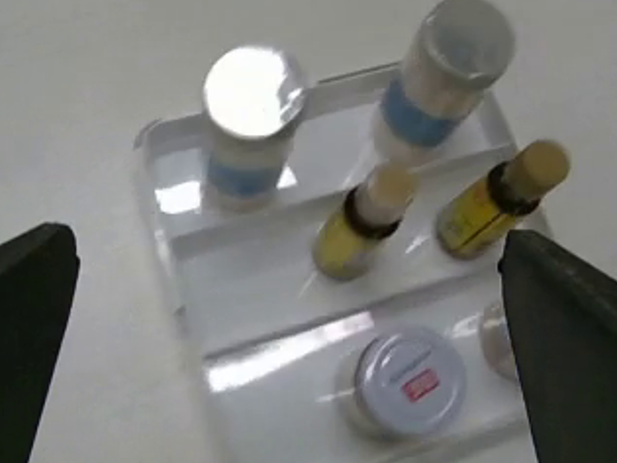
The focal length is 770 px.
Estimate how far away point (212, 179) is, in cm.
50.8
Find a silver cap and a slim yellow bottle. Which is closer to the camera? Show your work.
Silver cap: at (255, 91), depth ~ 42.9 cm
Slim yellow bottle: at (494, 205), depth ~ 47.9 cm
Depths: 42.9 < 47.9
Closer to the camera: silver cap
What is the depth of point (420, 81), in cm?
47.5
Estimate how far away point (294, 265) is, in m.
0.550
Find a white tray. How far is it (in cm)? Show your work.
Position in the image: (273, 328)
Opposite edges: (184, 330), (488, 256)
Apparent size = sqrt((488 - 184)**2 + (330 - 256)**2) = 313 px
Real size ~ 22.7 cm
Depth = focal length * real size / apparent size = 770 * 22.7 / 313 = 55.8 cm
